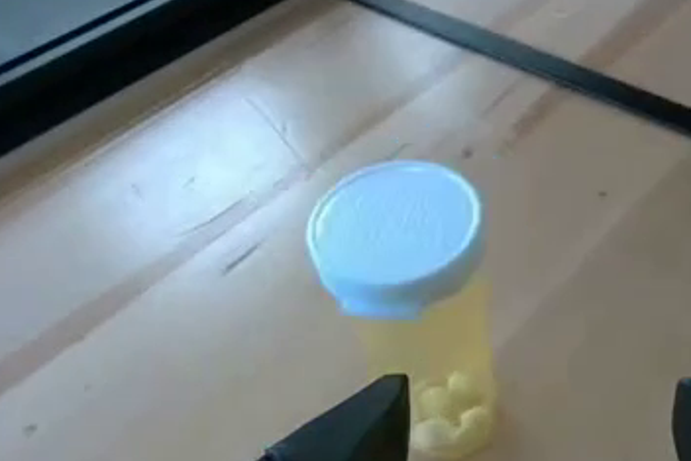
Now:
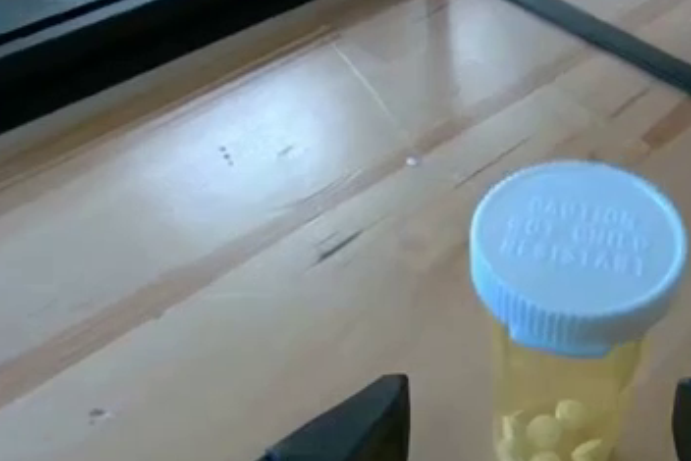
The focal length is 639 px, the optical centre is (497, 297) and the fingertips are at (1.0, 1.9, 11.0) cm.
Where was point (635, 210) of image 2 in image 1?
[439, 193]
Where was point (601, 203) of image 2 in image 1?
[413, 192]
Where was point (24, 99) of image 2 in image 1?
out of view
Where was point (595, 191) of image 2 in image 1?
[408, 183]
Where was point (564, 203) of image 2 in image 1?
[383, 197]
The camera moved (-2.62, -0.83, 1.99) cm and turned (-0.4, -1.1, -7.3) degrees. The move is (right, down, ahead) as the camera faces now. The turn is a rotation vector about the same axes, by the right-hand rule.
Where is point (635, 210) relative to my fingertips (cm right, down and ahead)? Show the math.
Same point in image 1: (439, 193)
Lens distortion: small
Without the rotation = (439, 193) rotated by (0.4, 1.1, 7.3) degrees = (465, 183)
Disparity in x = 465 − 635 = -170 px
Pixels from centre = 465 − 497 = -32 px
Depth = (focal length × move right − pixels from centre × move ahead) / disparity = (639 × (-2.62) − (-32) × 1.99) / (-170) = (-1674.18 − (-63.68)) / (-170) = -1610.5 / (-170) = 9.5 cm
Right of the camera = (x − centre x) × depth / focal length = (635 − 497) × 9.5 / 639 = 2.1 cm
Down from the camera = (y − centre y) × depth / focal length = (210 − 297) × 9.5 / 639 = -1.3 cm
Offset = (right, down, depth) − fingertips = (2.1, -1.3, 9.5) − (1.0, 1.9, 11.0) = (1.1, -3.2, -1.5) cm
Between the fingers? no
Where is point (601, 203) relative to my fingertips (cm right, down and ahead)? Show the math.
Same point in image 1: (413, 192)
Lens distortion: small
Without the rotation = (413, 192) rotated by (0.4, 1.1, 7.3) degrees = (440, 179)
Disparity in x = 440 − 601 = -161 px
Pixels from centre = 440 − 497 = -57 px
Depth = (focal length × move right − pixels from centre × move ahead) / disparity = (639 × (-2.62) − (-57) × 1.99) / (-161) = (-1674.18 − (-113.43)) / (-161) = -1560.75 / (-161) = 9.7 cm
Right of the camera = (x − centre x) × depth / focal length = (601 − 497) × 9.7 / 639 = 1.6 cm
Down from the camera = (y − centre y) × depth / focal length = (203 − 297) × 9.7 / 639 = -1.4 cm
Offset = (right, down, depth) − fingertips = (1.6, -1.4, 9.7) − (1.0, 1.9, 11.0) = (0.6, -3.3, -1.3) cm
Between the fingers? no
